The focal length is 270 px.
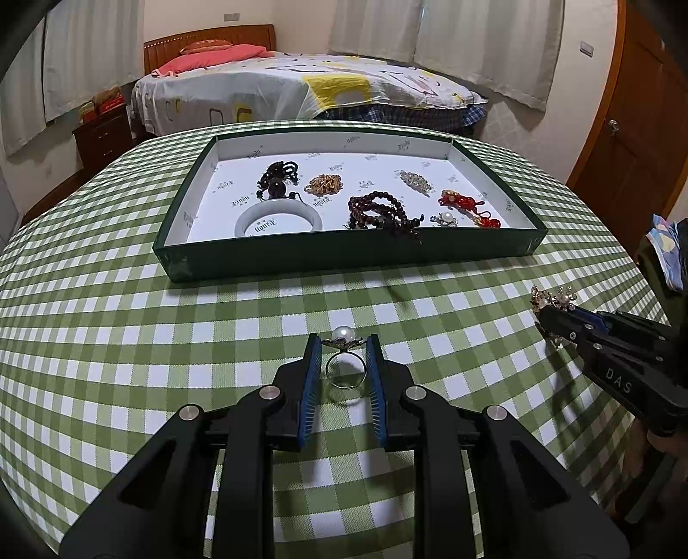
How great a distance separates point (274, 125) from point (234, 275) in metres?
0.40

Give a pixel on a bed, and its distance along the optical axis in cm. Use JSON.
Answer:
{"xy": [301, 90], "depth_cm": 45.0}

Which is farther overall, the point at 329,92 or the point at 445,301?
the point at 329,92

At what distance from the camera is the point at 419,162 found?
0.32 m

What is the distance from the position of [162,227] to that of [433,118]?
1.10 metres

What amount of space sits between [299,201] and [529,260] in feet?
0.75

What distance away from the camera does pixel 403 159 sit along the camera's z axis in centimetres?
32.2

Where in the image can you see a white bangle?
(278, 219)

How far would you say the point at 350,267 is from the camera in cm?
18.6

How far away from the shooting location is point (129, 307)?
14.3cm

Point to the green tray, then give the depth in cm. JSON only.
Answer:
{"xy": [344, 254], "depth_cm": 17.3}

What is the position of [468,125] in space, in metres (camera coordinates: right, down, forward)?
(0.701, -0.855, 1.193)

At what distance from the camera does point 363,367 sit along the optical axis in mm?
140

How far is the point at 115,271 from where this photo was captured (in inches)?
6.33

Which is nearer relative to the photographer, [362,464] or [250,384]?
[362,464]

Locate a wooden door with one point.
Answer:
(637,129)

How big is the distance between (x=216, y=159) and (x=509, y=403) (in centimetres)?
37.3

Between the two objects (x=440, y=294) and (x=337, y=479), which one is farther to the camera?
(x=440, y=294)

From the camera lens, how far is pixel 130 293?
0.15 m

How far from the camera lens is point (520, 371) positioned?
141 millimetres

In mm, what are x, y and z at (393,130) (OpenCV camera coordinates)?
(65, -193, 307)

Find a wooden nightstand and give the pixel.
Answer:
(103, 133)

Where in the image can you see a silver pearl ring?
[344,361]
